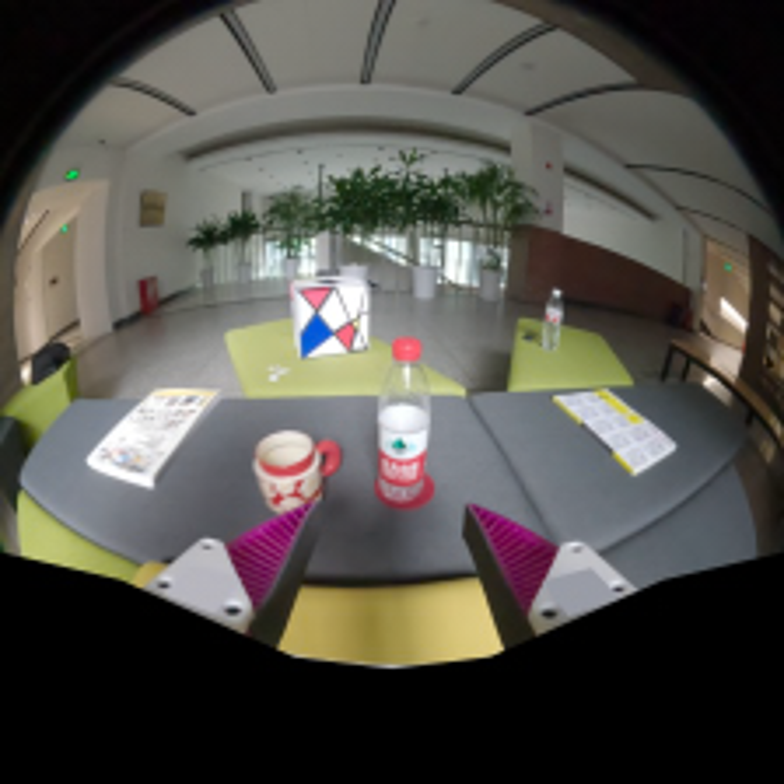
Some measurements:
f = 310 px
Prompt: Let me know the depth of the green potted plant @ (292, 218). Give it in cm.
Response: That's 507.2 cm.

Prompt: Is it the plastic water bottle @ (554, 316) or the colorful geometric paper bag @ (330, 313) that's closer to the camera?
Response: The colorful geometric paper bag is nearer the lens.

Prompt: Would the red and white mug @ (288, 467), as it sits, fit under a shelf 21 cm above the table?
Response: Yes

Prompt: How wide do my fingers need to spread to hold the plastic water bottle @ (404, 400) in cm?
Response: I'd estimate 5.9 cm.

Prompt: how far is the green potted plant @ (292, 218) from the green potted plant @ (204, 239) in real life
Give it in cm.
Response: About 188.3 cm, straight-line.

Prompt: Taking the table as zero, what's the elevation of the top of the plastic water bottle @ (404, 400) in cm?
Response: It reaches 22.5 cm.

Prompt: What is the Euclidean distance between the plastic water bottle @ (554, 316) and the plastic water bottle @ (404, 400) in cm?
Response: Looks like 91.9 cm.

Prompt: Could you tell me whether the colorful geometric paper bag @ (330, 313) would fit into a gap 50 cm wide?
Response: Yes

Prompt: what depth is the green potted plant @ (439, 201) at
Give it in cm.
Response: It's about 325.2 cm away.

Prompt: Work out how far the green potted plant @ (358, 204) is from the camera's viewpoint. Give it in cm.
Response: 300.0 cm, roughly.

